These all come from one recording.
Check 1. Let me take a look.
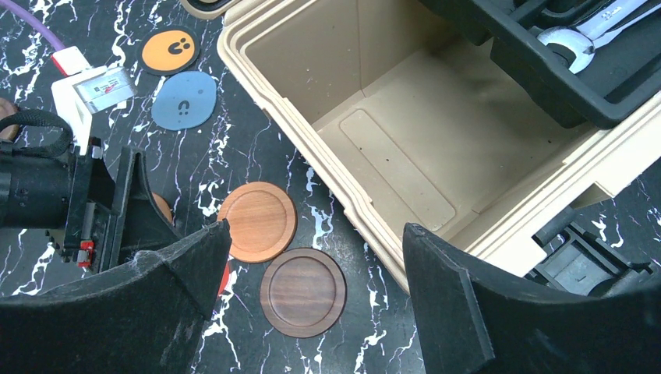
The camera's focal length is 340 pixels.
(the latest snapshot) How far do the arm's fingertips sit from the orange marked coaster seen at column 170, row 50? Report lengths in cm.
42.6 cm

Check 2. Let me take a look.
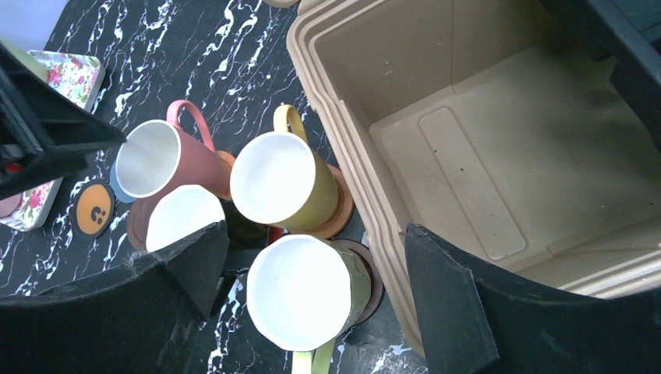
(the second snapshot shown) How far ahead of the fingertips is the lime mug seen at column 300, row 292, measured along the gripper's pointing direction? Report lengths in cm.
2.1 cm

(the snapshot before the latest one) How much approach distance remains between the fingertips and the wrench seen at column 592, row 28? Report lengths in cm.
17.6 cm

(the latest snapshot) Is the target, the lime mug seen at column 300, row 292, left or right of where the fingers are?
left

